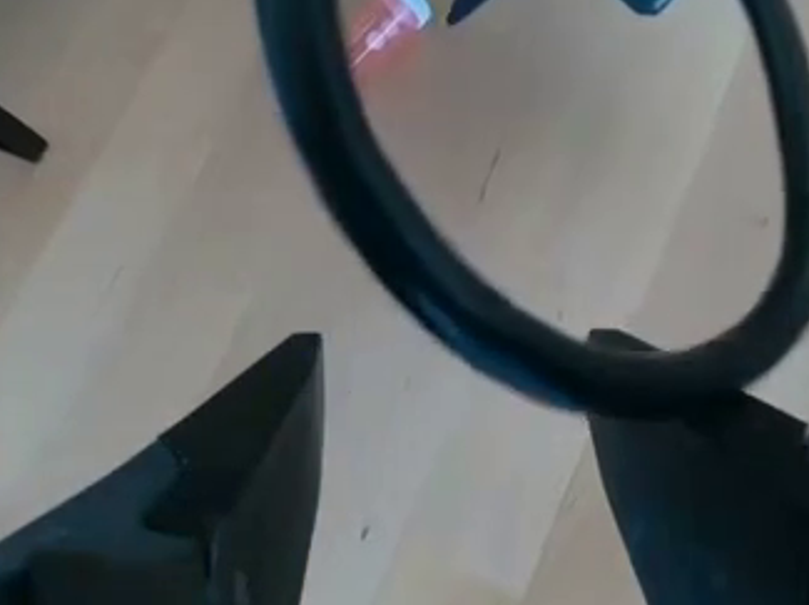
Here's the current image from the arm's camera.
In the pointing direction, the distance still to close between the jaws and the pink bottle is 262 mm.
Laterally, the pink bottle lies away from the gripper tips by 6 mm left.
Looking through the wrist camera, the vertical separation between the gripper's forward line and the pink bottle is 25 mm up.
